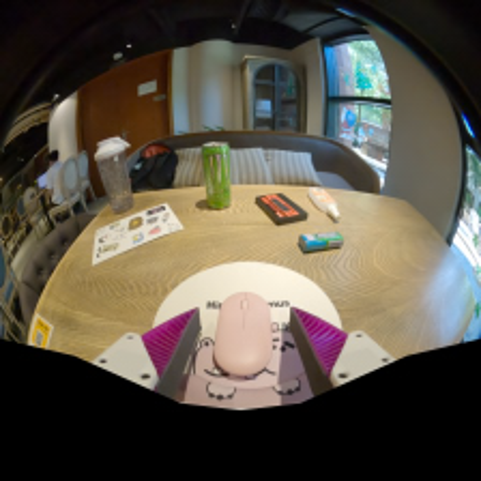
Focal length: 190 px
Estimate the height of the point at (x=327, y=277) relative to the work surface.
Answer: Its height is 0.0 centimetres.
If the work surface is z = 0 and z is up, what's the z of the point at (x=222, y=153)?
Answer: It's 13.1 centimetres up.
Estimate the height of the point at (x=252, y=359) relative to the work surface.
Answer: It's 2.8 centimetres up.
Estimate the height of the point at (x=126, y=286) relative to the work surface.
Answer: Its height is 0.0 centimetres.
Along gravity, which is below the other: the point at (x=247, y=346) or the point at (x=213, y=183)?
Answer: It's the point at (x=247, y=346).
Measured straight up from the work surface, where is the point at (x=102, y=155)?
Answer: It's 17.9 centimetres up.
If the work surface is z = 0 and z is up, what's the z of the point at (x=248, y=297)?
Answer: It's 2.1 centimetres up.
